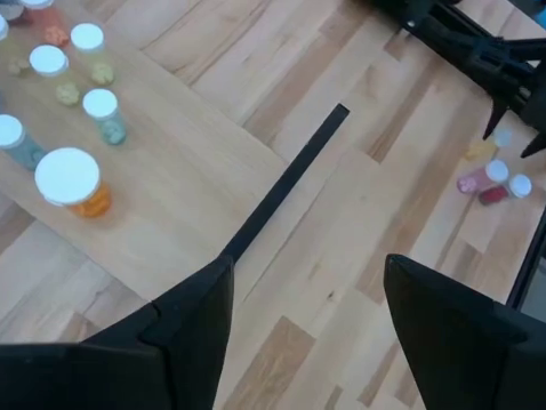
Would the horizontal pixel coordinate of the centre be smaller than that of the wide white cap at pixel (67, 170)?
No.
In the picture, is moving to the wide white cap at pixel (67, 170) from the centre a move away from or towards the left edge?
Towards.
